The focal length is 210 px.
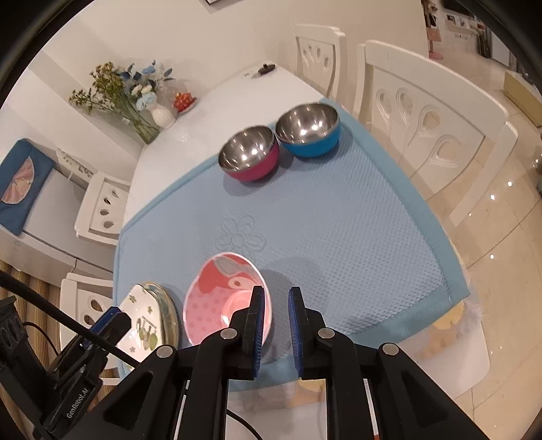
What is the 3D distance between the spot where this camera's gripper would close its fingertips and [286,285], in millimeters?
166

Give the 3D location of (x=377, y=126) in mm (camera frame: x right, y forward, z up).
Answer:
(241, 383, 262)

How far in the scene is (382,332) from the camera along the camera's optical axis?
0.216 m

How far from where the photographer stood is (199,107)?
0.737 m

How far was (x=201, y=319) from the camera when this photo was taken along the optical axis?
0.913 feet

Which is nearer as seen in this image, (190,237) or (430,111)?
(430,111)

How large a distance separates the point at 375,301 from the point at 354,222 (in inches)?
4.51

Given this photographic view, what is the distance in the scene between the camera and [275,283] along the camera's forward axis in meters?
0.300

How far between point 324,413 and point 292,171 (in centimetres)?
39.3

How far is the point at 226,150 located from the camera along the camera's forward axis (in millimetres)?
382

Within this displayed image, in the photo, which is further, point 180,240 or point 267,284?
point 180,240

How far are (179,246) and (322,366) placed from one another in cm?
40.9

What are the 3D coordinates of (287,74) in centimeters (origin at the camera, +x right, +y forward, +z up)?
(5.3, 57.3, 59.5)

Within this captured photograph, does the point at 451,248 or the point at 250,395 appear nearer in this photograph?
the point at 451,248

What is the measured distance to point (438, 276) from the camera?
20.5cm

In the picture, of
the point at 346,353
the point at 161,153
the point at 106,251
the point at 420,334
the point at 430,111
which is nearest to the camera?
the point at 346,353

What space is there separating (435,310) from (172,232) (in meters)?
0.512

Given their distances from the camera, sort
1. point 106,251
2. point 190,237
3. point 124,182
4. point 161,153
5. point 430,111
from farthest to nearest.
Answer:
point 106,251 → point 124,182 → point 161,153 → point 190,237 → point 430,111

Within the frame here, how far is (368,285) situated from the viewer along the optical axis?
246mm

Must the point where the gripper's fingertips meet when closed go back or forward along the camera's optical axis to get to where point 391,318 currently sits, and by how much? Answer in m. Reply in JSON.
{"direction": "forward", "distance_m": 0.088}

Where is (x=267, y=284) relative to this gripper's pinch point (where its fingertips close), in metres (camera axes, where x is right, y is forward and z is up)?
(-0.008, 0.175, -0.028)

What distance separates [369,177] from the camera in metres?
0.296

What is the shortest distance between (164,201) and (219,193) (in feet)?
0.645

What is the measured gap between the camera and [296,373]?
0.237m

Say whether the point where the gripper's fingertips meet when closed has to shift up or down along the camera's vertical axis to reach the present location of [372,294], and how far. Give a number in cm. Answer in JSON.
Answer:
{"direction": "down", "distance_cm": 3.2}

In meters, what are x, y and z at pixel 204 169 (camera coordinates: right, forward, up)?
(-0.168, 0.476, 0.177)

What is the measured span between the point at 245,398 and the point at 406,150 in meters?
0.533
